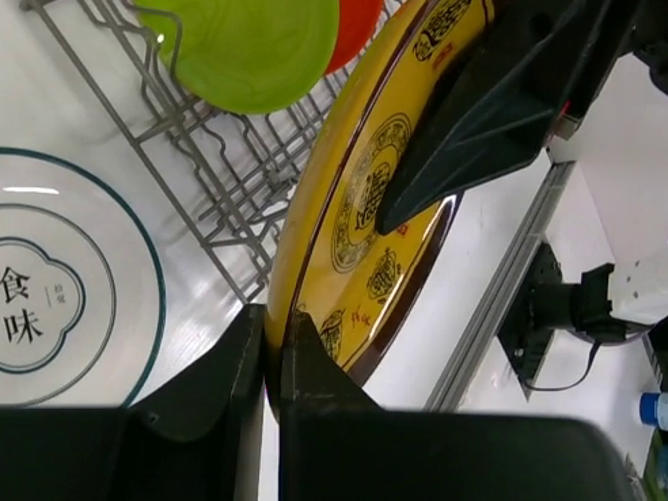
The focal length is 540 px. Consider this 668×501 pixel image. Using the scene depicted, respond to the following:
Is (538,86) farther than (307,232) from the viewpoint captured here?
Yes

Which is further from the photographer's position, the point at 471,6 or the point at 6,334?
the point at 6,334

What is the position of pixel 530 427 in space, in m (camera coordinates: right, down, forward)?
(0.012, 0.011, 0.034)

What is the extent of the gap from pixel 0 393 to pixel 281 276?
0.253 metres

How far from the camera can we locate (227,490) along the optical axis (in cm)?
6.4

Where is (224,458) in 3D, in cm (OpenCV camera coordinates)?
(-1.3, 2.4, 6.1)

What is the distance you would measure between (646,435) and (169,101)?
113.1 cm

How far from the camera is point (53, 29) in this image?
0.326m

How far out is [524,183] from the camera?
31.03 inches

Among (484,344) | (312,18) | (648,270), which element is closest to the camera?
(312,18)

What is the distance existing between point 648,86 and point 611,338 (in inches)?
14.41

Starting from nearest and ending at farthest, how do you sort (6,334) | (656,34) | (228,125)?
(656,34) → (6,334) → (228,125)

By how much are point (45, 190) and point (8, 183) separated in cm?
2.0

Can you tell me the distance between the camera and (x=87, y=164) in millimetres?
337

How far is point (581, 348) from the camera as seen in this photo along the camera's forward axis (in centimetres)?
87.7

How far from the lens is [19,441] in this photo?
31mm

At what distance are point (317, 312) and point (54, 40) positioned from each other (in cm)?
27.9

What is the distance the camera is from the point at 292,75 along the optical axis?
1.157 feet

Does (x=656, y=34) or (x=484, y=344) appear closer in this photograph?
(x=656, y=34)

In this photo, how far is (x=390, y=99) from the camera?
0.528 ft

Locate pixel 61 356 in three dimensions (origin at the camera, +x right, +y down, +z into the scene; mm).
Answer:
(-165, 64, 310)

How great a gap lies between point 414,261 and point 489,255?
0.501 meters

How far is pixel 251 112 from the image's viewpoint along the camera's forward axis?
37.3cm
